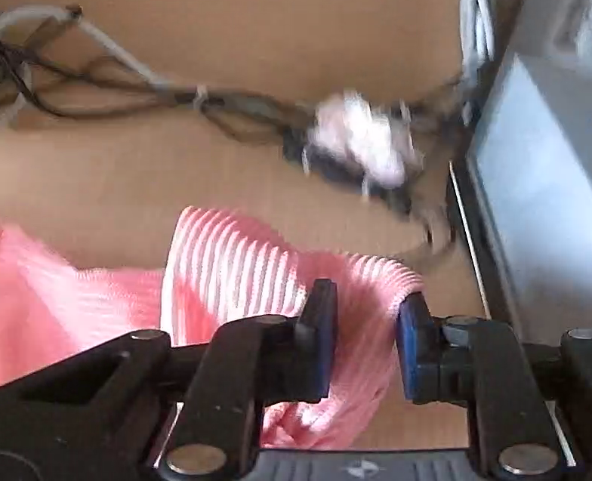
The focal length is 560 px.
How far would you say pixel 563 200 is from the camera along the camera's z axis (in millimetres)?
245

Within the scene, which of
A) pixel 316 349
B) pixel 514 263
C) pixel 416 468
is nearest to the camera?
pixel 416 468

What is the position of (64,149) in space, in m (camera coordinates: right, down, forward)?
(-0.161, -0.058, 0.363)

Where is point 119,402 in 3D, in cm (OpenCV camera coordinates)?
(-2.3, 2.2, 6.9)

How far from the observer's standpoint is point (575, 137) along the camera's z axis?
0.797 ft

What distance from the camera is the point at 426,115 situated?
384 mm

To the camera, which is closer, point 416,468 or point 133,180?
point 416,468

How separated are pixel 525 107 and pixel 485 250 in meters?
0.089

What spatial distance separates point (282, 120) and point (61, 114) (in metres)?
0.168

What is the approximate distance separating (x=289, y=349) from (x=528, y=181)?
23.2 centimetres

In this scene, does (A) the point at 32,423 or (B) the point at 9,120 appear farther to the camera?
(B) the point at 9,120

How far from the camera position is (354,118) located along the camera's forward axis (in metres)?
0.378

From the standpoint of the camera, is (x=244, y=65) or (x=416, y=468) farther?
(x=244, y=65)

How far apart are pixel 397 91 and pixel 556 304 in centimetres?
24.5

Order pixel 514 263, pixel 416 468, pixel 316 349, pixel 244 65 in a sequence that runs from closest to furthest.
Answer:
pixel 416 468, pixel 316 349, pixel 514 263, pixel 244 65

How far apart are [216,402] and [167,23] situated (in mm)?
375

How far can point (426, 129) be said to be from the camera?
377mm

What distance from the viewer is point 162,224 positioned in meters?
0.331

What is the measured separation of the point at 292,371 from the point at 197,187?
27.4 centimetres

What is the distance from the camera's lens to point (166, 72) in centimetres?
41.2

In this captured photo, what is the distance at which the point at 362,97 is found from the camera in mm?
432

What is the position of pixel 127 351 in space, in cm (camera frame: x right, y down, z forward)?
(-2.7, 1.8, 8.6)

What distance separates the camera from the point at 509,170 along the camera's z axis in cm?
31.5
